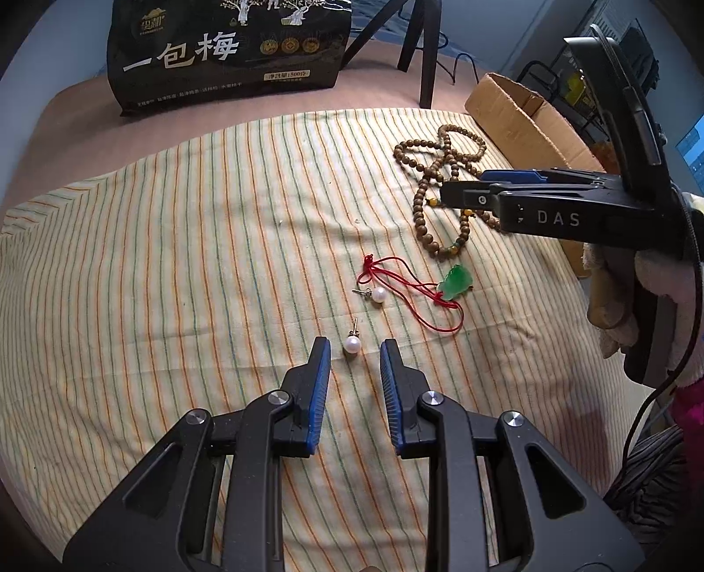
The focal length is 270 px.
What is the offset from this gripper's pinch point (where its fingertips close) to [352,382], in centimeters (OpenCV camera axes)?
(0.0, 1.8, -0.2)

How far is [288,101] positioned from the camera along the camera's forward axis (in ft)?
0.70

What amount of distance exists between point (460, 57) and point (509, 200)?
666mm

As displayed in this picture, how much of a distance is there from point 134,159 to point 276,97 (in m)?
0.14

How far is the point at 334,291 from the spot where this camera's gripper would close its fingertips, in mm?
33

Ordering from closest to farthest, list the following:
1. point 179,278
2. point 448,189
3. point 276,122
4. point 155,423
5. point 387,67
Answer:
point 155,423
point 179,278
point 448,189
point 276,122
point 387,67

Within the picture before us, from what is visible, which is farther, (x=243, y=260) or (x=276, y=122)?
(x=276, y=122)

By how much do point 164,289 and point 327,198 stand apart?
114 millimetres

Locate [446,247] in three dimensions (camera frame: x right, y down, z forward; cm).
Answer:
(6.2, -2.0, 17.2)

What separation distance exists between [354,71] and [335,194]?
0.23m

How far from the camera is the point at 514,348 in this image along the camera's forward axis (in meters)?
0.16

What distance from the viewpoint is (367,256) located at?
0.16 meters

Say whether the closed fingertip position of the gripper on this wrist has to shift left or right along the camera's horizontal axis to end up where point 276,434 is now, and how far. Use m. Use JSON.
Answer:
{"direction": "left", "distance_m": 0.022}

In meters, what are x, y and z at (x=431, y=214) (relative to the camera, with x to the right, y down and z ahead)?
(0.056, -0.045, 0.184)

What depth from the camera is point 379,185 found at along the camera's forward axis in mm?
184

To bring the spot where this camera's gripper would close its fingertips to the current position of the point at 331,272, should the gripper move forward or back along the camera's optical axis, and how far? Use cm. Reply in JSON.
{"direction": "forward", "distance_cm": 1.9}

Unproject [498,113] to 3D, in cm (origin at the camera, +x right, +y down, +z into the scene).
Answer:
(16.1, -18.2, 22.9)

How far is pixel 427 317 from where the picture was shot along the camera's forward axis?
152 millimetres

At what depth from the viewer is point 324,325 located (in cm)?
13.7

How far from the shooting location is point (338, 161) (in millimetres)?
185

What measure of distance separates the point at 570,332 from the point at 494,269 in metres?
0.10

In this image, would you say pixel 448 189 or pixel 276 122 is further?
pixel 276 122

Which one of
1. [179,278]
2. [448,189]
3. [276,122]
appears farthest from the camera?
[276,122]

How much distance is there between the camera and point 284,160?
0.17 m

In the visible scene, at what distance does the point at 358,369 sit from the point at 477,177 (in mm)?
201

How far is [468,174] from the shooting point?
0.22m

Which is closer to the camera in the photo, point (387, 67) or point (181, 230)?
point (181, 230)
